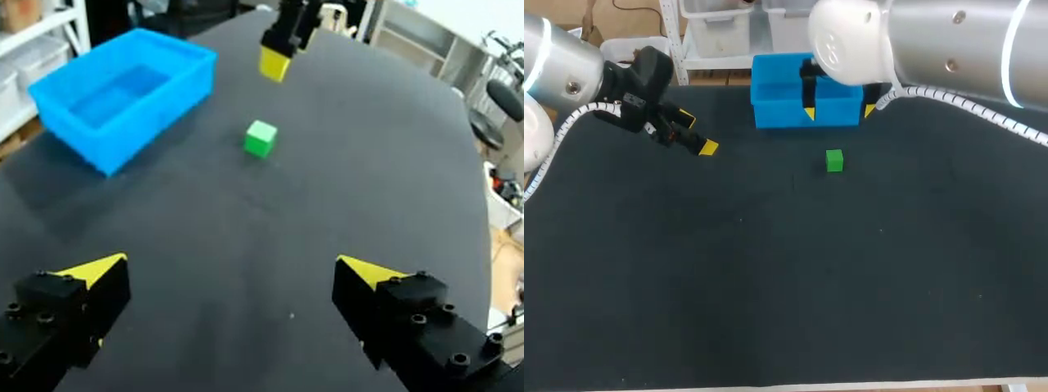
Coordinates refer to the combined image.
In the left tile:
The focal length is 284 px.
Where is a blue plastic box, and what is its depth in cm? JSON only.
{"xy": [127, 95], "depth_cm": 41.5}
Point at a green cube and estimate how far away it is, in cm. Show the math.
Location: (259, 140)
Edges: (252, 154), (266, 123)
Span in the image = √((266 − 252)² + (154 − 123)²) = 34 px
Physical span ≈ 4.4 cm
Depth = focal length × physical span / span in the image = 284 × 4.4 / 34 = 36.8 cm
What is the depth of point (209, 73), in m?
0.406
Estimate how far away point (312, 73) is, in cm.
54.4
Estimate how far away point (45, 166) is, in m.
0.307
